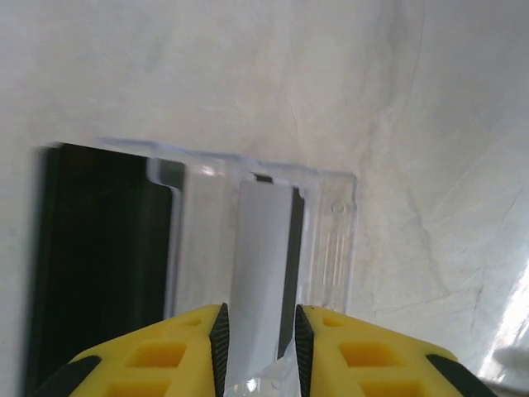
Operator: I need the black card at <99, 256> at the tray at <331, 240>. Do I move it left or right in the picture?
Robot: right
Operator: With respect to the camera, is the tray at <331, 240> moved farther or closer when it's brought to the black card at <99, 256>?
Robot: closer
